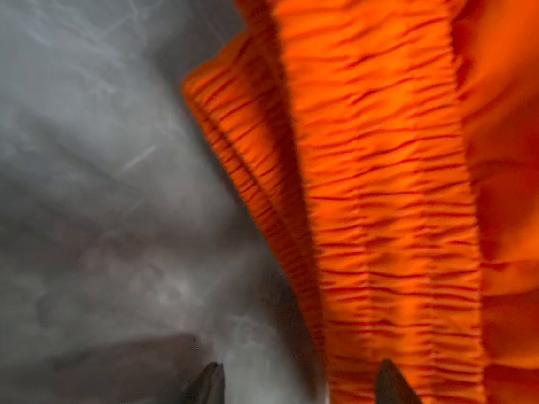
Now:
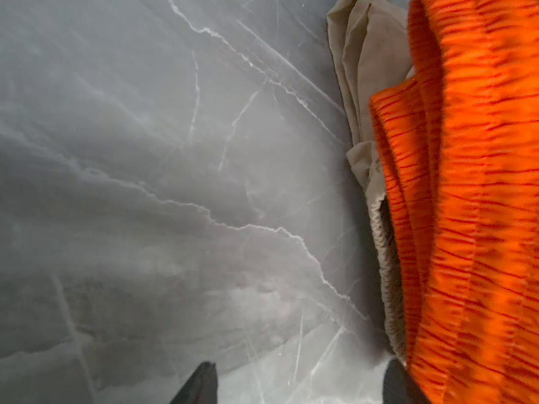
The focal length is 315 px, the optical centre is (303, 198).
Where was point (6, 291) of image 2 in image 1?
out of view
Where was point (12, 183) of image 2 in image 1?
out of view
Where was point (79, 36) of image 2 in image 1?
out of view
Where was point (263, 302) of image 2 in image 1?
out of view
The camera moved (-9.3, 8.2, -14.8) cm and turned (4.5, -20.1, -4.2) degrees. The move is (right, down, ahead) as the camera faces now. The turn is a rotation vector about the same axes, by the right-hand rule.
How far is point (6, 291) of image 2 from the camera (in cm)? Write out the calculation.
Match in image 1: out of view, so can't triangulate
Depth ≈ 9.5 cm
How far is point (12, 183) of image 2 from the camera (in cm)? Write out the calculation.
Match in image 1: out of view, so can't triangulate
Depth ≈ 10.1 cm
